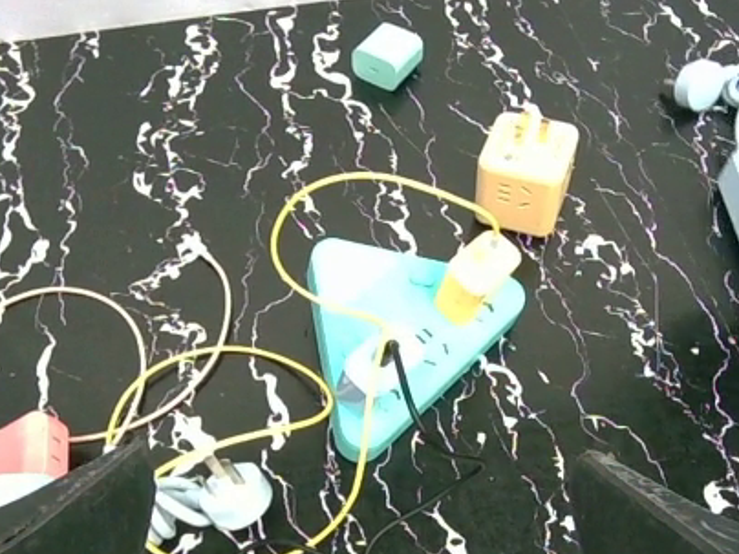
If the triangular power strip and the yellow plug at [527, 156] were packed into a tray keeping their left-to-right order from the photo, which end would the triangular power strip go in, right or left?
left
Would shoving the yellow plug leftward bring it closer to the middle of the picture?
yes
